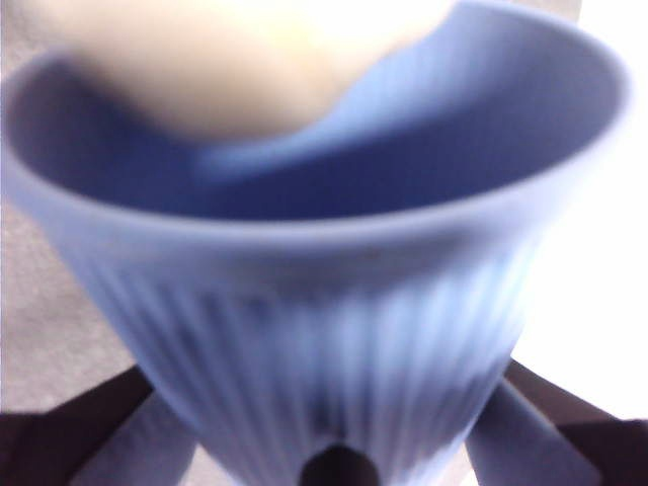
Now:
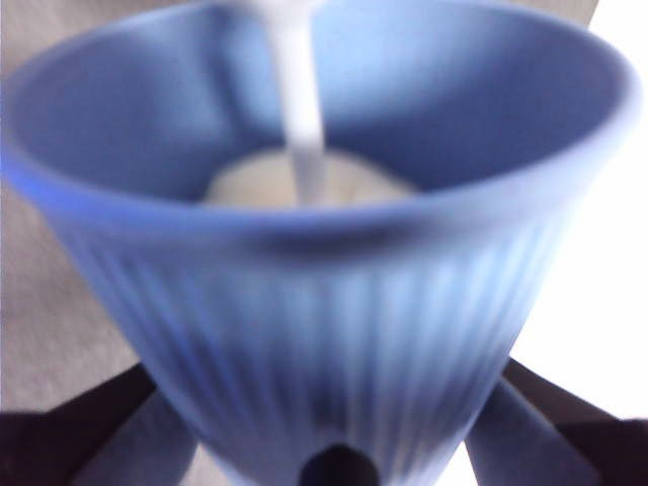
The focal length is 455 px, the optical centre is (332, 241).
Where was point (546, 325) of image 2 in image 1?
[607, 259]
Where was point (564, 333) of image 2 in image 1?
[629, 264]
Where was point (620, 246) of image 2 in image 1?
out of view
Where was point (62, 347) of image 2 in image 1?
[49, 357]
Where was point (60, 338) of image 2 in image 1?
[43, 347]
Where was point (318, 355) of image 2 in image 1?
moved
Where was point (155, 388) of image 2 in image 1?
on the gripper
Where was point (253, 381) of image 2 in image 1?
moved
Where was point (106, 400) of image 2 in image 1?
on the gripper
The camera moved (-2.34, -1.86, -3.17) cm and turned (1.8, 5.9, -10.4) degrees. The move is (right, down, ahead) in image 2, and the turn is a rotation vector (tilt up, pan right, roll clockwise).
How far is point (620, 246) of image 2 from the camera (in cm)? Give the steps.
In image 1: out of view, so can't triangulate
Depth ≈ 56.5 cm
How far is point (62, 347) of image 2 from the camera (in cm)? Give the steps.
In image 1: (49, 357)
Lens distortion: small
Without the rotation = (49, 357) rotated by (-1.8, -5.9, 10.4) degrees = (-43, 320)
Parallax in x = -43 − 62 = -105 px
Pixels from centre = -43 − 332 = -375 px
Depth = (focal length × move right − pixels from centre × move ahead) ÷ parallax = (455 × (-2.34) − (-375) × (-3.17)) ÷ (-105) = (-1064.7 − 1188.75) ÷ (-105) = -2253.45 ÷ (-105) = 21.5 cm
